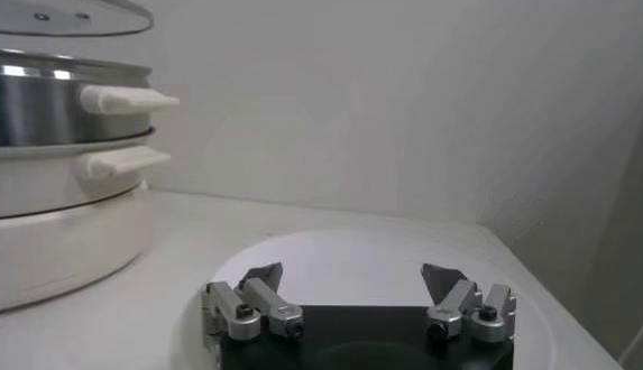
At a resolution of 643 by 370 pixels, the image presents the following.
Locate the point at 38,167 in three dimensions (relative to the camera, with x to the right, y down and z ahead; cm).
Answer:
(-23.7, -1.5, 31.5)

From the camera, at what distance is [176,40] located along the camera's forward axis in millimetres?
649

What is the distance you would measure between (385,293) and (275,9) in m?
0.486

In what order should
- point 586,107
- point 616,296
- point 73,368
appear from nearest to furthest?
1. point 73,368
2. point 586,107
3. point 616,296

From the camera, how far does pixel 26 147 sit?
301 millimetres

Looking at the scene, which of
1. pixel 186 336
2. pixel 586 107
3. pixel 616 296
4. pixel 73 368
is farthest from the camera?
pixel 616 296

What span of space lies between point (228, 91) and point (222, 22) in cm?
11.4

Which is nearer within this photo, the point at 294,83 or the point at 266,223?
the point at 266,223

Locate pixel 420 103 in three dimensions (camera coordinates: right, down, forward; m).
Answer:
(0.170, -0.139, 0.624)

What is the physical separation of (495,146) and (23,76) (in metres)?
0.631

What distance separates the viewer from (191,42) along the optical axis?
646mm

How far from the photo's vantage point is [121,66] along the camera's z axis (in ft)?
1.179

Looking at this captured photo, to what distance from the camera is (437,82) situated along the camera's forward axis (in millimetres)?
611

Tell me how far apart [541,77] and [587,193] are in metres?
0.224

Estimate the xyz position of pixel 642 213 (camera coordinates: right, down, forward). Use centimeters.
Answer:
(57.1, 5.1, 62.4)

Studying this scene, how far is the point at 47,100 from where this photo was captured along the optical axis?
12.04 inches

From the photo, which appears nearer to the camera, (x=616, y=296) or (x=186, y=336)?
(x=186, y=336)

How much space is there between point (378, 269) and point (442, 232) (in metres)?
0.212

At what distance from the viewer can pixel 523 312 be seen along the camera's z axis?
13.64 inches

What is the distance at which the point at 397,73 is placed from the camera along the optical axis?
24.21 inches

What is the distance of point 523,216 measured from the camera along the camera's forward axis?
654mm

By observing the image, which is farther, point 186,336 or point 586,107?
point 586,107

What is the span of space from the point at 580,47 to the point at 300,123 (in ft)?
1.567
